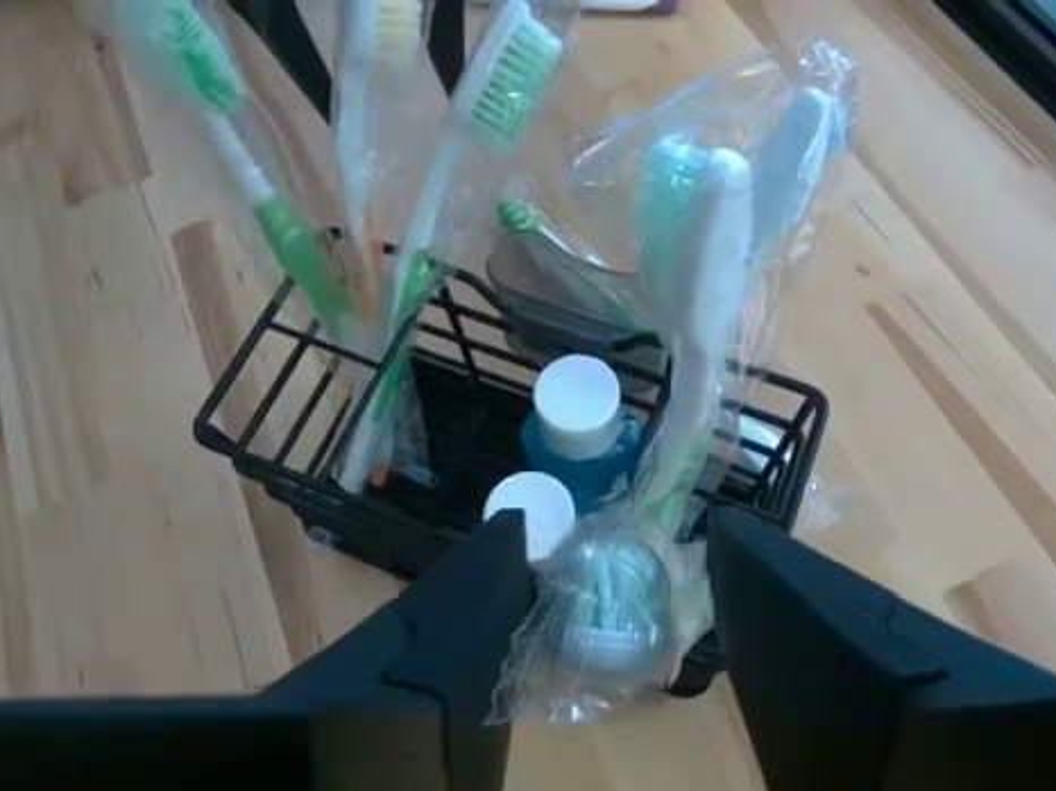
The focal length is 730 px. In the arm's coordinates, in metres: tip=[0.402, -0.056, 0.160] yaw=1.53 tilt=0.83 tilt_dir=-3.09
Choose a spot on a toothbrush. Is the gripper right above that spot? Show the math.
Toothbrush: pixel (515, 60)
Going straight down, the gripper lands at: (636, 669)
Gap right in the image ~ -0.018 m
Gap up in the image ~ 0.106 m
Image right, in the arm's axes = (cos(yaw), sin(yaw)) = (cos(1.53), sin(1.53)) = (0.041, 0.999)
Image up, in the arm's axes = (-sin(yaw), cos(yaw)) = (-0.999, 0.041)
Move = gap right * image right + gap up * image up = -0.018 * (0.041, 0.999) + 0.106 * (-0.999, 0.041) = (-0.107, -0.014) m
New position = tip + move = (0.402, -0.056) + (-0.107, -0.014) = (0.295, -0.070) m
Length of the move = sqrt((-0.107)**2 + (-0.014)**2) = 0.108 m
Lined up (within 0.02 m)? 0.108 >= 0.02, so no
